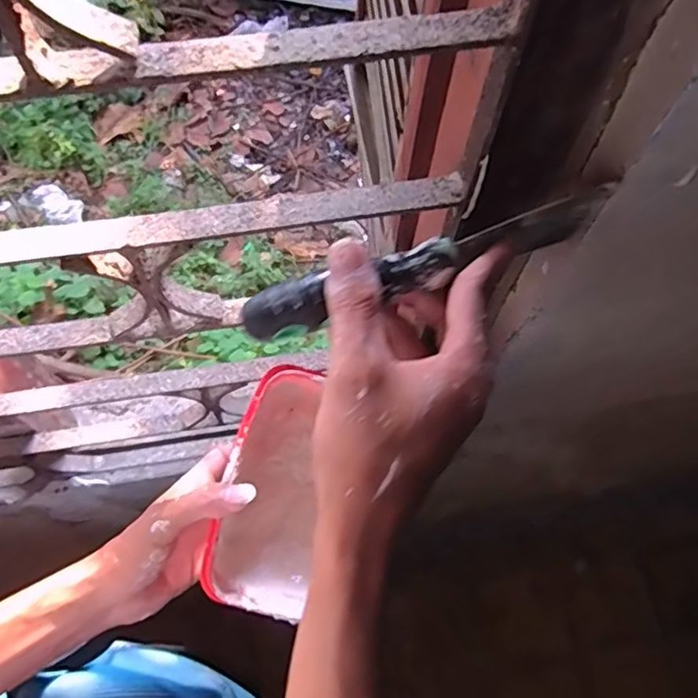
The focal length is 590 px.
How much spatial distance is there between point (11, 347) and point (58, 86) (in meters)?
0.222

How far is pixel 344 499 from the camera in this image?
9.53 inches

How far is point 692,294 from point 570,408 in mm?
291

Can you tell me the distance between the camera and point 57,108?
199.1 centimetres

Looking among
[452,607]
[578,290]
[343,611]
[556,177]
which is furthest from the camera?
[452,607]

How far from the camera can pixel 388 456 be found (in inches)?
9.59

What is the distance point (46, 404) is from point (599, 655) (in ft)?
4.464

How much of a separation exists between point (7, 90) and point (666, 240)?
0.352 meters

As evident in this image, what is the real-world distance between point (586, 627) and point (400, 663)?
1.443 ft

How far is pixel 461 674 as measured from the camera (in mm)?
1328

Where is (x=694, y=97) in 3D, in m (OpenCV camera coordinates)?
(0.147, -0.107, 0.252)

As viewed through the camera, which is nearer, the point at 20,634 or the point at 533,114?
the point at 533,114

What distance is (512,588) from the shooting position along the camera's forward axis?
1.366 metres

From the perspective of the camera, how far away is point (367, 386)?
248 millimetres

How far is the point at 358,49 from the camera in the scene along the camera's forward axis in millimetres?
219

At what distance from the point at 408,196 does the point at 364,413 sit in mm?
128

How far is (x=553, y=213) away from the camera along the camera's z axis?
0.987 ft

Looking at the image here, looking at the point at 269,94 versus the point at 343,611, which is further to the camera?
the point at 269,94

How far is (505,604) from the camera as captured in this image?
4.471 feet

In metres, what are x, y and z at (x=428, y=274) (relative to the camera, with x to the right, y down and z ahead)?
(0.039, -0.037, 0.291)

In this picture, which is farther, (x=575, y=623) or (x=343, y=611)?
(x=575, y=623)

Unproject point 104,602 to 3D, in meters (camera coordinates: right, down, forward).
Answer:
(-0.156, 0.162, 0.377)

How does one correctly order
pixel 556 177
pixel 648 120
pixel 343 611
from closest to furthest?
pixel 343 611 → pixel 648 120 → pixel 556 177
